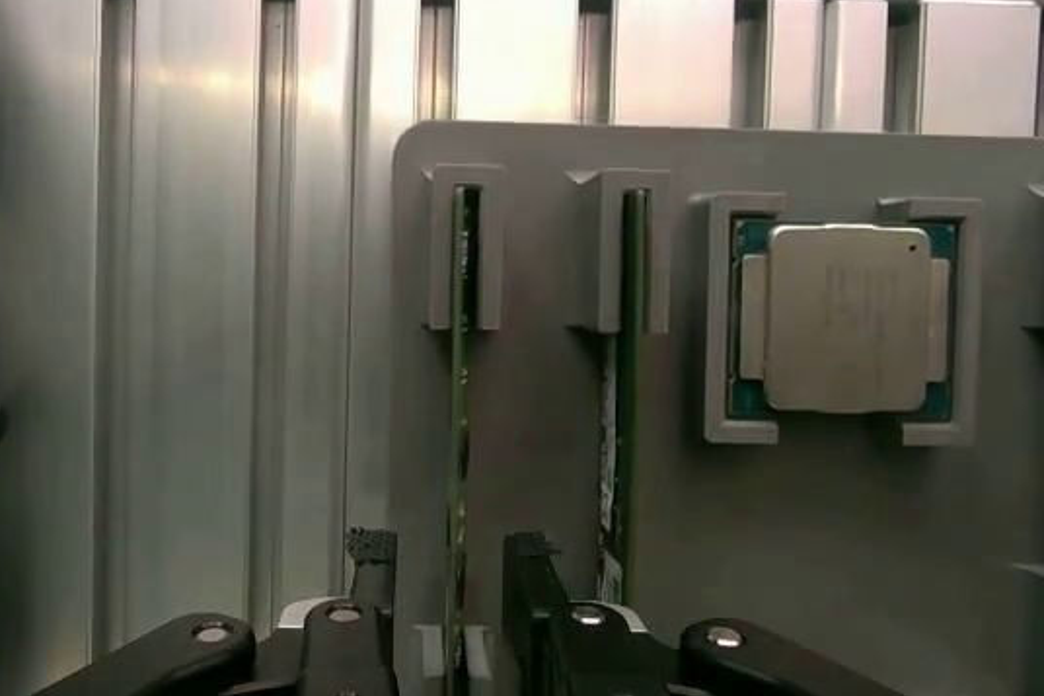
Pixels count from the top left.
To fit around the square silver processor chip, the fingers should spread 4cm.
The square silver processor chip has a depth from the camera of 17cm.
